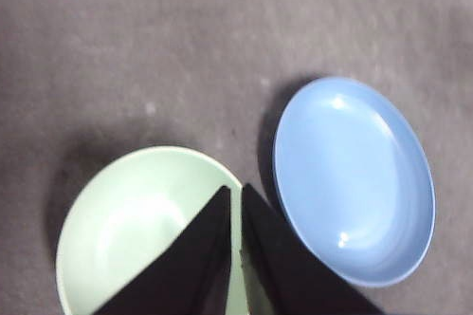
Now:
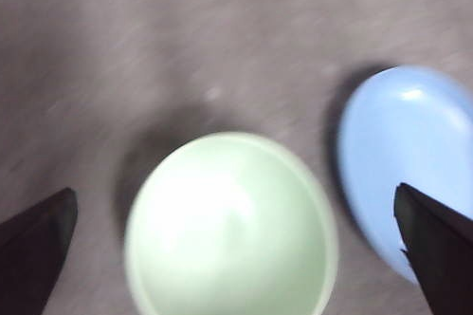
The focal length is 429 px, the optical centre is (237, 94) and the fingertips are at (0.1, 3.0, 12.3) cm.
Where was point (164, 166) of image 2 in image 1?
[95, 181]
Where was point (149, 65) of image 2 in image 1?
[84, 81]
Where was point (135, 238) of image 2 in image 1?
[66, 257]
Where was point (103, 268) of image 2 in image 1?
[35, 291]
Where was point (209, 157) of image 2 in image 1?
[143, 171]
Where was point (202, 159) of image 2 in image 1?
[135, 174]
